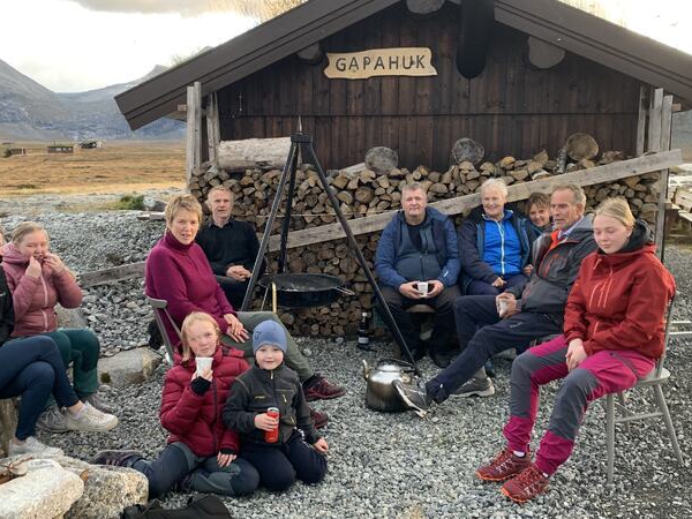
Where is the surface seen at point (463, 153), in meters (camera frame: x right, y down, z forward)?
(1.29, -1.16, 7.13)

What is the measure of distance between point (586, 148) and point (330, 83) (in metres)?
2.87

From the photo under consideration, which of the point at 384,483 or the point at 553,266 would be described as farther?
the point at 553,266

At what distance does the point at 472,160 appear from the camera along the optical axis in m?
7.11

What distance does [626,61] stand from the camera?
21.2ft

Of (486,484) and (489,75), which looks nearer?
(486,484)

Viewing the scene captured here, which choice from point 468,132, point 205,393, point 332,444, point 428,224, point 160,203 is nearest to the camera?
point 205,393

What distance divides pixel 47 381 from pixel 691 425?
4.56 metres

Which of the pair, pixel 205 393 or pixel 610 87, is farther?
pixel 610 87

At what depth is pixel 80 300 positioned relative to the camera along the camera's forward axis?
4672 mm

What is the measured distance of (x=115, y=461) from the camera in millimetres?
3829

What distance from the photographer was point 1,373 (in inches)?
152

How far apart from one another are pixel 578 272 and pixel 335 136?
3.61 m

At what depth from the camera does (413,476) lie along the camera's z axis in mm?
4049

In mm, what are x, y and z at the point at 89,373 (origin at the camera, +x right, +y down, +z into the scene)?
(-1888, 836, 4686)

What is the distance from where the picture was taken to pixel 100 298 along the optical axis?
7.51 meters

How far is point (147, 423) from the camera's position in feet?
15.5

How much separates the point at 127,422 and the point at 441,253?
315cm

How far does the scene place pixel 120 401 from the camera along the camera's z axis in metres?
5.14

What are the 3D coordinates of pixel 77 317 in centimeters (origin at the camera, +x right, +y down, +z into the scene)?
(-264, 57, 626)

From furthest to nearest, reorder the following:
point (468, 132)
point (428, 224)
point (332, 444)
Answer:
point (468, 132) → point (428, 224) → point (332, 444)

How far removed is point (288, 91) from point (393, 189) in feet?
5.49

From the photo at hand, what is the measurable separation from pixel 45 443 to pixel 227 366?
4.86 feet
